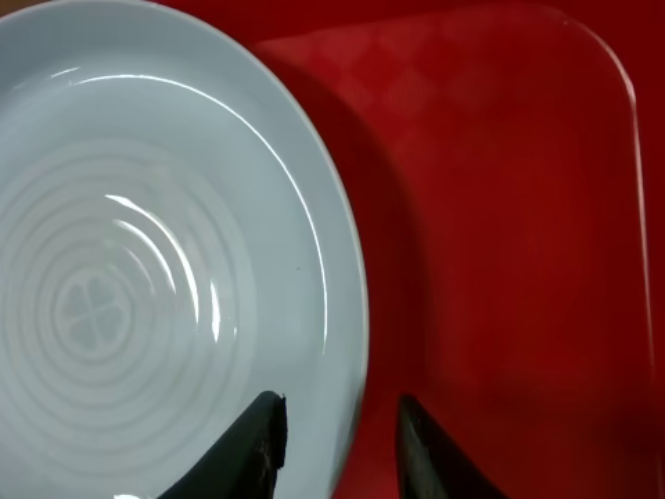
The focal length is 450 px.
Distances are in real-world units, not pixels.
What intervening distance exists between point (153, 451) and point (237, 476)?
3.75 inches

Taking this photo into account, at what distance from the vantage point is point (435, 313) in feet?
0.408

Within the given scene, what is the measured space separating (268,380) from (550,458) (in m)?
0.079

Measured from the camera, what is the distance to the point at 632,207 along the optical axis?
11.4cm

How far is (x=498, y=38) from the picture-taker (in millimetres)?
125

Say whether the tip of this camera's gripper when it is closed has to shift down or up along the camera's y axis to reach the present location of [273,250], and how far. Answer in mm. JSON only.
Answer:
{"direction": "up", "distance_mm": 34}

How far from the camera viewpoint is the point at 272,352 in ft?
0.430

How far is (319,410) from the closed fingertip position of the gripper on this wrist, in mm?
29

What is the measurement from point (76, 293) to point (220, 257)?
54mm

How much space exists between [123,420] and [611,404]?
142 mm

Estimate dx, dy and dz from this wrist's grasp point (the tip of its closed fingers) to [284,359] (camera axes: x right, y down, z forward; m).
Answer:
(-0.014, -0.003, 0.035)

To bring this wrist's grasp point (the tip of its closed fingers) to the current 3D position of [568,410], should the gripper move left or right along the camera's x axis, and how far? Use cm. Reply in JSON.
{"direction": "right", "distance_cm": 6.0}

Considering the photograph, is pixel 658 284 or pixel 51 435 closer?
pixel 658 284

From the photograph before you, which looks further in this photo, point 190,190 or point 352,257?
point 190,190

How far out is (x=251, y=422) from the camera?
3.02 inches

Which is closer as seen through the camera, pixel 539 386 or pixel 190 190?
pixel 539 386

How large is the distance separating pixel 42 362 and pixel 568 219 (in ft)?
0.560

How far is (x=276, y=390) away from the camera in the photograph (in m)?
0.130

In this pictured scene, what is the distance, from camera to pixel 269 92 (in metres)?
0.122

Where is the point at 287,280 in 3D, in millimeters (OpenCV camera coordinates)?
(-13, 9, 130)

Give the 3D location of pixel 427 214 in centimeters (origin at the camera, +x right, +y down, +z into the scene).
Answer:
(2.7, -1.0, 12.6)

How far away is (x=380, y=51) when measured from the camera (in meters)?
0.132

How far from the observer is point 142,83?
143 millimetres

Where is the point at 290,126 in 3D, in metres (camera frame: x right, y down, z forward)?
(-0.011, -0.033, 0.122)

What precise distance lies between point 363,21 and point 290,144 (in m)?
0.044
